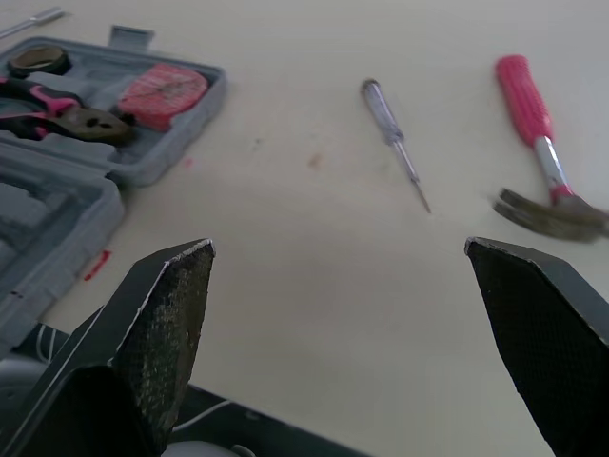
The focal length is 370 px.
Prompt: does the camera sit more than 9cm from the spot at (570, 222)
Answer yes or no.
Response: Yes

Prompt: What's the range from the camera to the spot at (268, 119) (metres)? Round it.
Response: Approx. 0.29m

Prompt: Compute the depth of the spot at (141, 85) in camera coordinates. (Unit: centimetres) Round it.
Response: Approx. 27cm

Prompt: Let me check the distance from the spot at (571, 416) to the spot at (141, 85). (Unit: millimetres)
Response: Approx. 298mm

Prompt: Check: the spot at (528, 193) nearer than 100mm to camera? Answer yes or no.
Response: No

